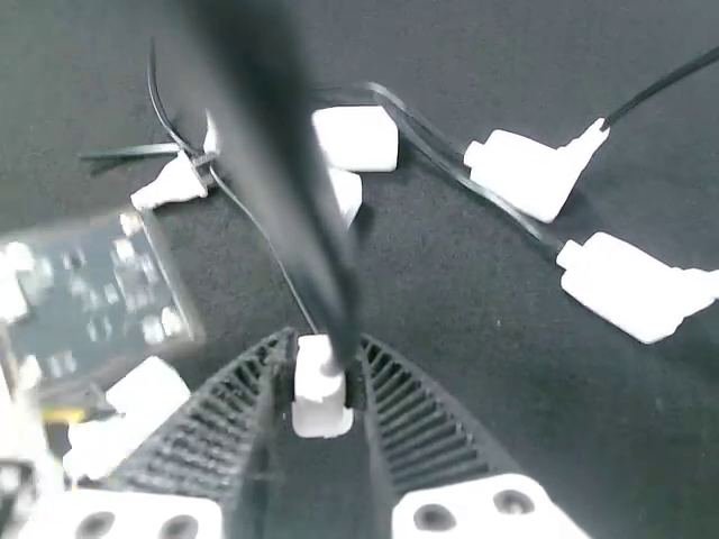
Prompt: The surface at (x=492, y=87) is how far from the camera? I need it in cm. Format: JSON
Response: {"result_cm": 29.6}

Prompt: What's the difference between how far the surface at (x=114, y=384) is and how far the small white plug @ (x=318, y=411) is from the camera? I need it in cm. Format: JSON
Response: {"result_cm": 12.1}

Prompt: Quick check: how far is the small white plug @ (x=318, y=411) from the surface at (x=583, y=110)? I need it in cm. Format: JSON
Response: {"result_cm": 24.4}

Prompt: Estimate depth: the surface at (x=583, y=110). I need it in cm. Format: JSON
Response: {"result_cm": 28.5}

Prompt: Tell me how far it is between the surface at (x=492, y=87) and the surface at (x=114, y=384). I need it in cm. Format: JSON
Response: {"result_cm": 25.7}

